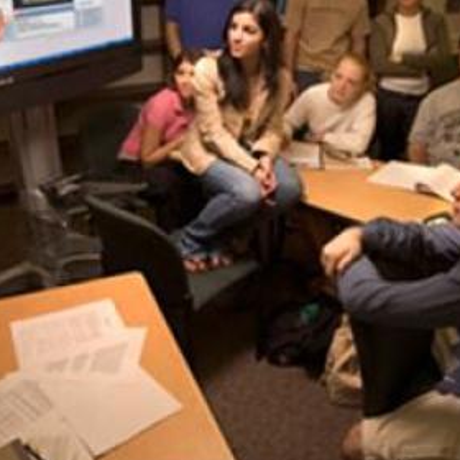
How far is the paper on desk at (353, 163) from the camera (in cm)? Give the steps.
Opposite edges: (324, 162), (375, 164)
Actual span ≈ 22.0 cm
Apparent span = √((375 - 324)² + (164 - 162)²) = 51 px
Focal length ≈ 560 px
Depth = focal length · actual span / apparent span = 560 · 22.0 / 51 = 241.6 cm
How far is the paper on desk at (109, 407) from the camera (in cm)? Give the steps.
Opposite edges: (37, 377), (181, 407)
Actual span ≈ 27.7 cm
Apparent span = √((181 - 37)² + (407 - 377)²) = 147 px
Depth = focal length · actual span / apparent span = 560 · 27.7 / 147 = 105.5 cm
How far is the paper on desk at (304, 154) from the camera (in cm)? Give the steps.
Opposite edges: (286, 154), (322, 154)
Actual span ≈ 16.3 cm
Apparent span = 322 - 286 = 36 px
Depth = focal length · actual span / apparent span = 560 · 16.3 / 36 = 253.6 cm
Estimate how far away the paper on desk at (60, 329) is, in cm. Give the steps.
Opposite edges: (12, 346), (119, 313)
Actual span ≈ 25.6 cm
Apparent span = √((119 - 12)² + (346 - 313)²) = 112 px
Depth = focal length · actual span / apparent span = 560 · 25.6 / 112 = 128.0 cm
